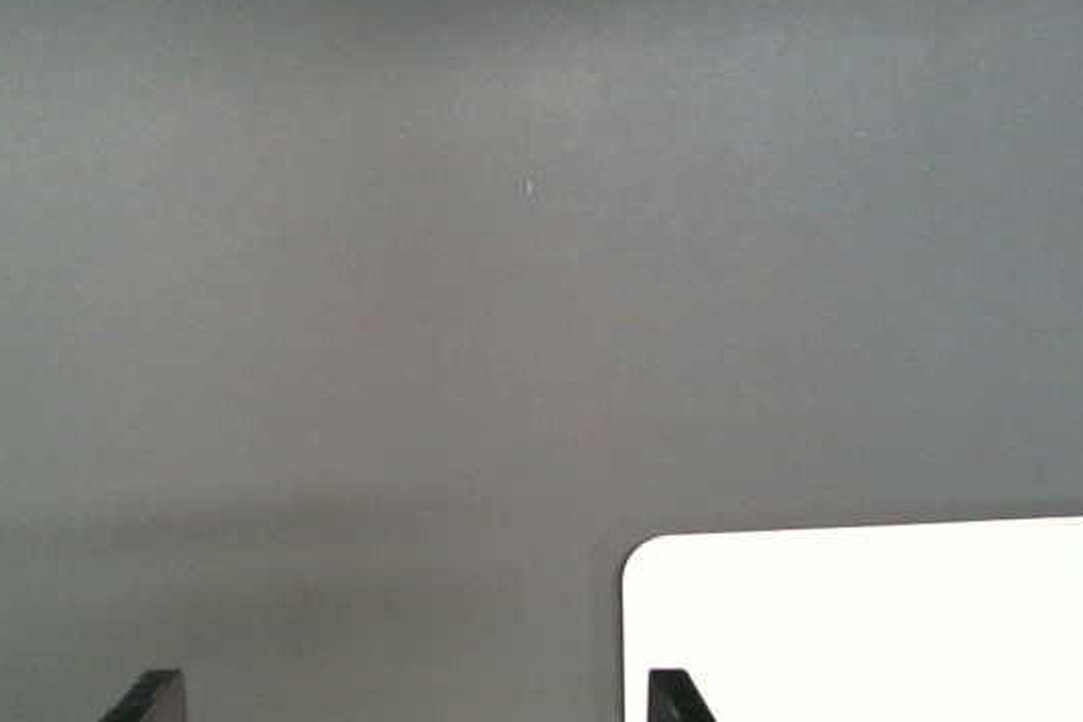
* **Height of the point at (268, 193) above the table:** 0 mm.
